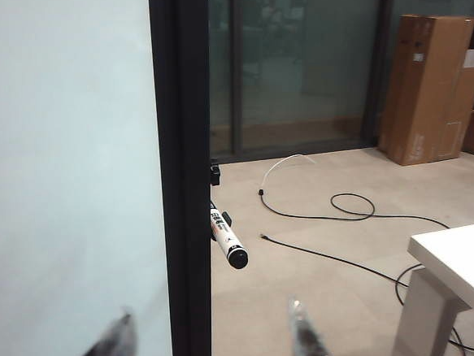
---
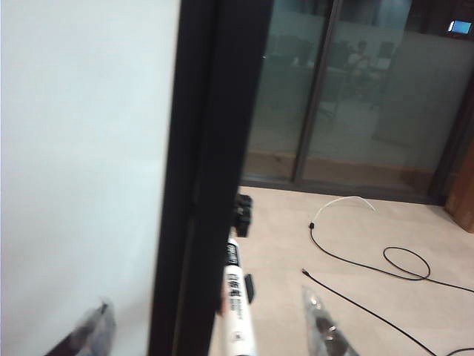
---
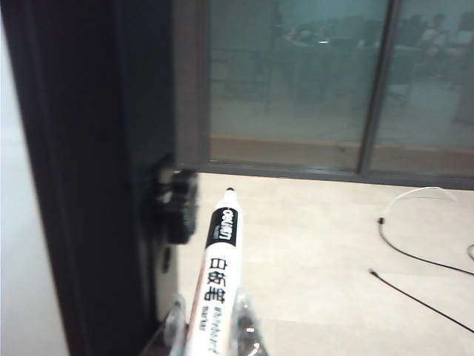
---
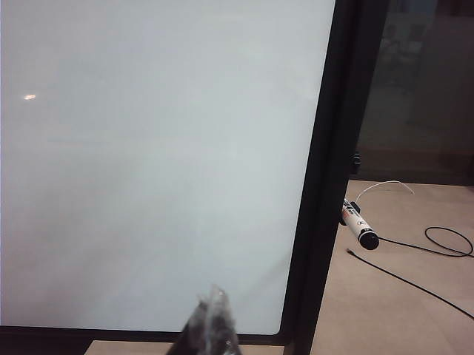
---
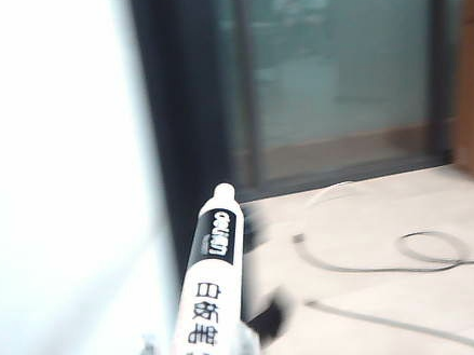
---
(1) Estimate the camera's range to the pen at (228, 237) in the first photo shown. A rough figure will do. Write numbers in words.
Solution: thirty centimetres
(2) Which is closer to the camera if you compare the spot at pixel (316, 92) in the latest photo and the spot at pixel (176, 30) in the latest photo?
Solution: the spot at pixel (176, 30) in the latest photo
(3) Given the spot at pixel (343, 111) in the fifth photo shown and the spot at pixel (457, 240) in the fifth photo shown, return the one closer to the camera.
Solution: the spot at pixel (457, 240) in the fifth photo shown
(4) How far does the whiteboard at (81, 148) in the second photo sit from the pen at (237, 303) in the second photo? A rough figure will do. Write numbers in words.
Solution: eleven centimetres
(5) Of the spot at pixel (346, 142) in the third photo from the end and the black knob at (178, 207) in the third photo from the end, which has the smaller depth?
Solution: the black knob at (178, 207) in the third photo from the end
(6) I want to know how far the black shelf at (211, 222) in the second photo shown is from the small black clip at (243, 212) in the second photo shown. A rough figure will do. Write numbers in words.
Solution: two centimetres
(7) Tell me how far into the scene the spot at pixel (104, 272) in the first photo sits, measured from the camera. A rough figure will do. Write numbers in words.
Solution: thirty-one centimetres
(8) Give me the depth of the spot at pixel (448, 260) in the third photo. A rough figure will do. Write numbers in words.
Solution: one hundred sixty-one centimetres
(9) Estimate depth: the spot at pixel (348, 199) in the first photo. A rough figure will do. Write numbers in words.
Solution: two hundred twenty-three centimetres
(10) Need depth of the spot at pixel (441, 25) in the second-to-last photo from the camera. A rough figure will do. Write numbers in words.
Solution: two hundred nine centimetres
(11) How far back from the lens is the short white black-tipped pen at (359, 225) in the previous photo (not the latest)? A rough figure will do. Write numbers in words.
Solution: twenty-nine centimetres
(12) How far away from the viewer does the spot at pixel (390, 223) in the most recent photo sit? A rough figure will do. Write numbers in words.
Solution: two hundred twenty-nine centimetres
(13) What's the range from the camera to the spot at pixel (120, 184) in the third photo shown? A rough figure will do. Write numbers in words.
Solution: nine centimetres
